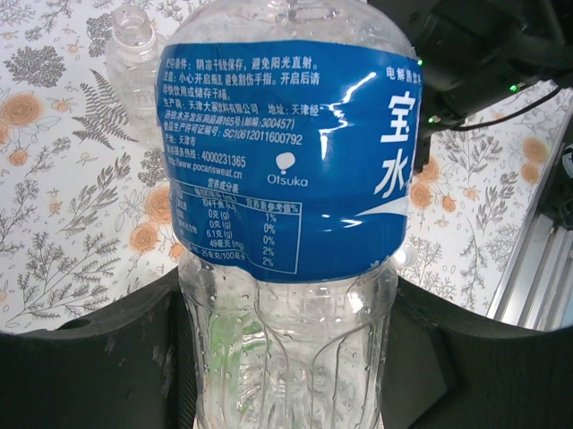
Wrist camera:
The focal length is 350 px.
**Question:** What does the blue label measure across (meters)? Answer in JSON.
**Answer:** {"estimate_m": 0.054}

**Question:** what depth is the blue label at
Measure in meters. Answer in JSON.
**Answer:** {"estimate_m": 0.063}

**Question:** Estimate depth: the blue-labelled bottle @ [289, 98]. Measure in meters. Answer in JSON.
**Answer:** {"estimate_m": 0.062}

